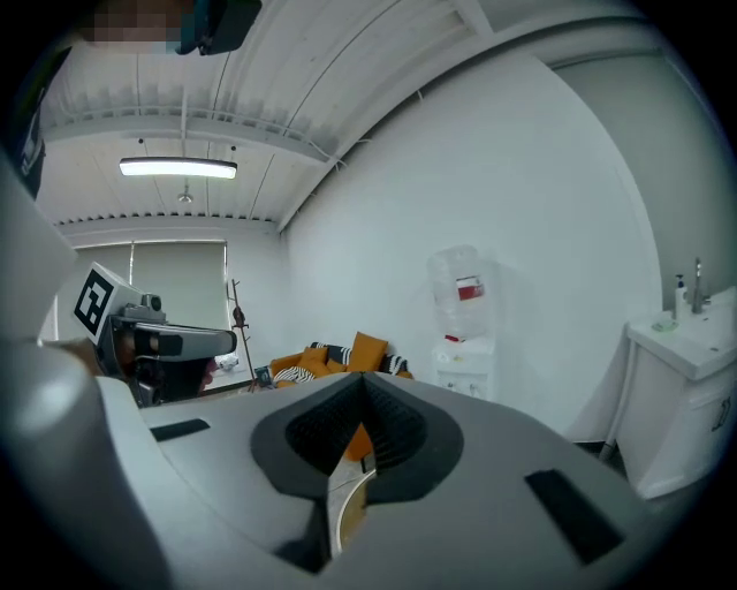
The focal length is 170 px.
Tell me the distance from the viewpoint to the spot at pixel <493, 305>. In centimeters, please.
84.6
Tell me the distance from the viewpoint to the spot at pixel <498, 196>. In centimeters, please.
76.8
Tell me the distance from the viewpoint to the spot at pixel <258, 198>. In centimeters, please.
217.7
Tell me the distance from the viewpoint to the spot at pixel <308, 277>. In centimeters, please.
239.9
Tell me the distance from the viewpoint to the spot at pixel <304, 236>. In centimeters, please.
243.7
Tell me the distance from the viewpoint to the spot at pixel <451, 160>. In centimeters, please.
92.0
